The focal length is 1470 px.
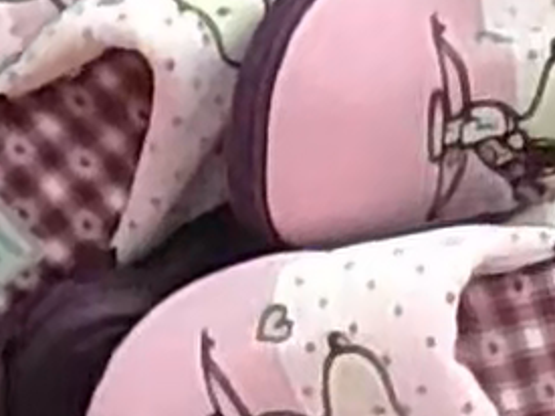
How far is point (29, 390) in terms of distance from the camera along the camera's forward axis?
50.0 centimetres

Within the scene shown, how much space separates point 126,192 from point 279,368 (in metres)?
0.114

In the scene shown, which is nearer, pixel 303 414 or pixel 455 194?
pixel 303 414

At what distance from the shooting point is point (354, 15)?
18.64 inches

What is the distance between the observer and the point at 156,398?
17.95 inches

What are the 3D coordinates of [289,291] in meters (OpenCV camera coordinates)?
(0.004, 0.025, 0.443)

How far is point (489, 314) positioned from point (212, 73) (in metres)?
0.117

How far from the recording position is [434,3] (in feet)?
1.590

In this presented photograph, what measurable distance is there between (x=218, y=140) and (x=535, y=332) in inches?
4.93

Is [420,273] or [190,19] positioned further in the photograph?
[190,19]

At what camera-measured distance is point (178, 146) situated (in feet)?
1.609

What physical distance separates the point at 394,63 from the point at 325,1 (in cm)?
2.9

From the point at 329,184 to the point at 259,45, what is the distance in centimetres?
5.1

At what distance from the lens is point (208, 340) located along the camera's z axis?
0.450 metres

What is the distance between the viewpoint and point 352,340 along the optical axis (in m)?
0.426

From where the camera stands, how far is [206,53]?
0.474 metres

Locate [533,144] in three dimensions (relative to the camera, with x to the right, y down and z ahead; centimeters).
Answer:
(8.6, -2.1, 48.9)

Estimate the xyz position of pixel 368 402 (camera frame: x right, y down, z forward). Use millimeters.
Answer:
(26, 57, 428)

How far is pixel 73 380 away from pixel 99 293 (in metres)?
0.030

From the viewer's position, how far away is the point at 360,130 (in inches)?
18.47

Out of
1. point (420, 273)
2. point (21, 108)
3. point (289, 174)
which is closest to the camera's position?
point (420, 273)

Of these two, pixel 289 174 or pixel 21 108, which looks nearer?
pixel 289 174

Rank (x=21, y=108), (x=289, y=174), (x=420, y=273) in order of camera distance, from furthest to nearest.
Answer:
(x=21, y=108)
(x=289, y=174)
(x=420, y=273)
